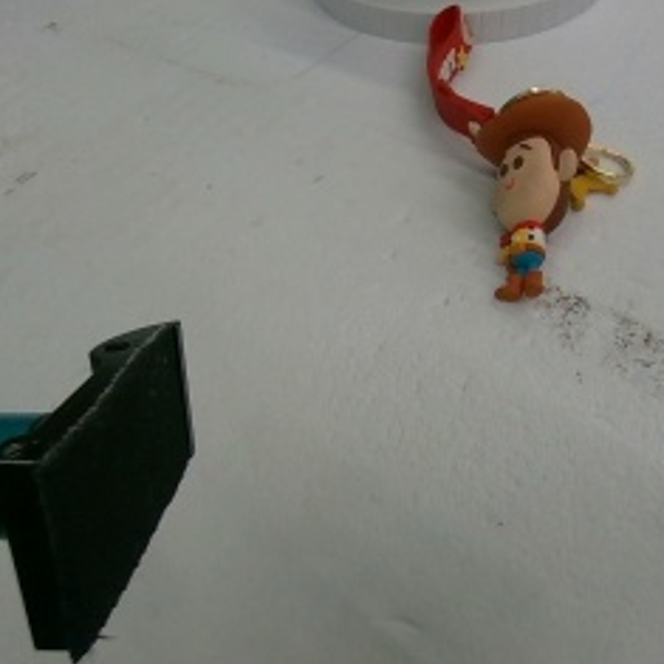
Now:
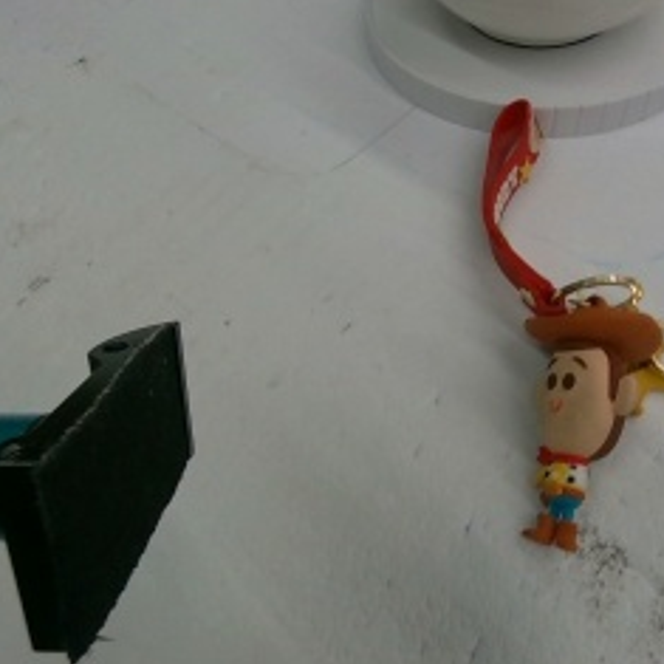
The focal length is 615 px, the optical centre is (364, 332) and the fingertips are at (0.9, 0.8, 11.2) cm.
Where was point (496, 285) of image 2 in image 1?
[448, 138]
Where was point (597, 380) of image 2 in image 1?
[541, 156]
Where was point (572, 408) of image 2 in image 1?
[523, 181]
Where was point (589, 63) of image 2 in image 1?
out of view
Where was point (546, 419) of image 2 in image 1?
[502, 198]
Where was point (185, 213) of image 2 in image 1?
[160, 117]
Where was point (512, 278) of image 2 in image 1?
[461, 123]
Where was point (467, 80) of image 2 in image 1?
[403, 3]
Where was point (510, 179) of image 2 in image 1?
[449, 60]
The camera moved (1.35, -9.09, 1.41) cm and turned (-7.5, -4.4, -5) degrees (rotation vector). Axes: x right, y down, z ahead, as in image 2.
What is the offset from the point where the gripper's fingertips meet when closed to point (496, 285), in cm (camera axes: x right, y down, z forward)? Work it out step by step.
Match in image 1: (448, 138)
Lens distortion: small
With the camera's turn undone = (448, 138) rotated by (7.5, 4.4, 5) degrees = (524, 52)
Parallax in y = 52 - 285 = -233 px
Pixels from centre = 52 - 332 = -280 px
Depth = (focal length * move down - pixels from centre * move ahead) / parallax = (615 * (-9.09) - (-280) * 1.41) / (-233) = (-5590.35 - (-394.8)) / (-233) = -5195.55 / (-233) = 22.3 cm
Right of the camera = (x - centre x) * depth / focal length = (496 - 364) * 22.3 / 615 = 4.8 cm
Down from the camera = (y - centre y) * depth / focal length = (285 - 332) * 22.3 / 615 = -1.7 cm
Offset = (right, down, depth) - fingertips = (4.8, -1.7, 22.3) - (0.9, 0.8, 11.2) = (3.9, -2.5, 11.1) cm
If I closed now, would that point be between the fingertips? no
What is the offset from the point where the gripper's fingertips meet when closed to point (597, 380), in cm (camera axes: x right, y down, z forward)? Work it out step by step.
Match in image 1: (541, 156)
Lens distortion: small
With the camera's turn undone = (541, 156) rotated by (7.5, 4.4, 5) degrees = (623, 79)
Parallax in y = 79 - 380 = -301 px
Pixels from centre = 79 - 332 = -253 px
Depth = (focal length * move down - pixels from centre * move ahead) / parallax = (615 * (-9.09) - (-253) * 1.41) / (-301) = (-5590.35 - (-356.73)) / (-301) = -5233.62 / (-301) = 17.4 cm
Right of the camera = (x - centre x) * depth / focal length = (597 - 364) * 17.4 / 615 = 6.6 cm
Down from the camera = (y - centre y) * depth / focal length = (380 - 332) * 17.4 / 615 = 1.4 cm
Offset = (right, down, depth) - fingertips = (6.6, 1.4, 17.4) - (0.9, 0.8, 11.2) = (5.7, 0.6, 6.2) cm
If I closed now, would that point be between the fingertips? no
